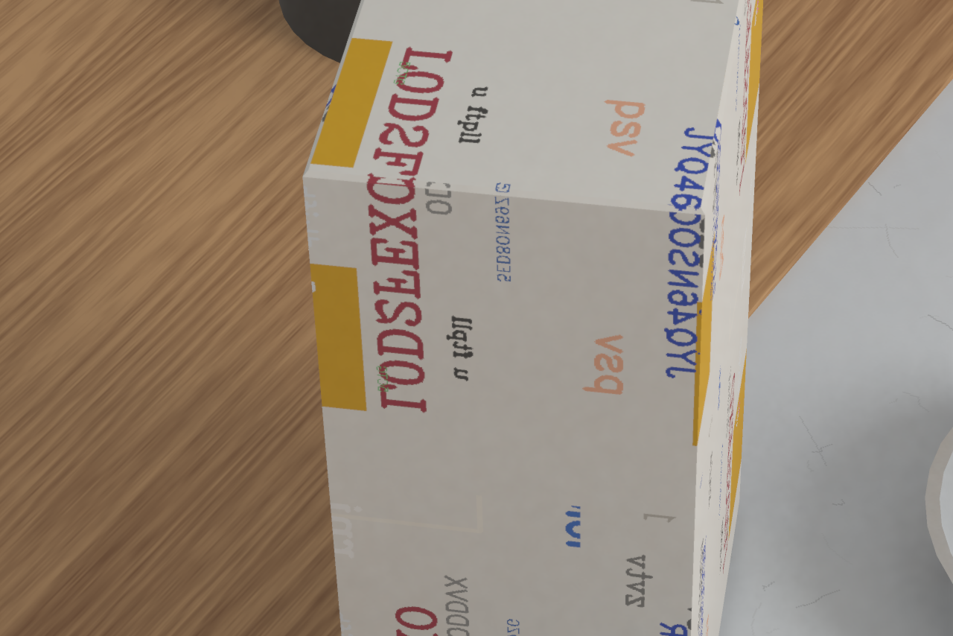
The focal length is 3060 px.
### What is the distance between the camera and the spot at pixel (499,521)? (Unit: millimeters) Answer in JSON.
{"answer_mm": 536}

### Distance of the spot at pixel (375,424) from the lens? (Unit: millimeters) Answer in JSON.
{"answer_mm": 525}

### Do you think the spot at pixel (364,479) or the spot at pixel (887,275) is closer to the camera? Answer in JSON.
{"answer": "spot at pixel (364,479)"}

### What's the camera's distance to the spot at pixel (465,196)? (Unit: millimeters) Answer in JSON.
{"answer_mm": 486}

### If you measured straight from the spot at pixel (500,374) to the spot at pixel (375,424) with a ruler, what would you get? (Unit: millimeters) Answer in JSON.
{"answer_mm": 27}

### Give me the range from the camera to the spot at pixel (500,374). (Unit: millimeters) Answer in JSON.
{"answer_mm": 511}

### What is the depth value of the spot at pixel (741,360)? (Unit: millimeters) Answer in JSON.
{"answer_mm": 620}

